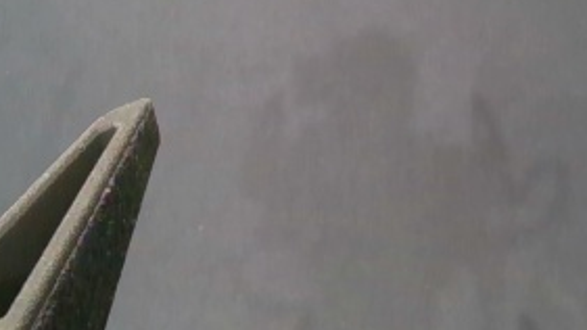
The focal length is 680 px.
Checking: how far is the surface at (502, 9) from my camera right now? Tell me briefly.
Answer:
Maybe 14.0 inches.
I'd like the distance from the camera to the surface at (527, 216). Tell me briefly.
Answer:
About 12.8 inches from the camera.
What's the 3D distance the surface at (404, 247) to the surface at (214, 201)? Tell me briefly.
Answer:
Just about 3.9 inches.
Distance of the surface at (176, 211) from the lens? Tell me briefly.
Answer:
Estimated at 14.0 inches.
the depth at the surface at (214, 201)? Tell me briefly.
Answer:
The camera is 14.0 inches from the surface at (214, 201).
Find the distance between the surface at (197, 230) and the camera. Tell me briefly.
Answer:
Approximately 13.9 inches.
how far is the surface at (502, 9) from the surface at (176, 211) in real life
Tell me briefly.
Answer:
It's about 8.0 inches.
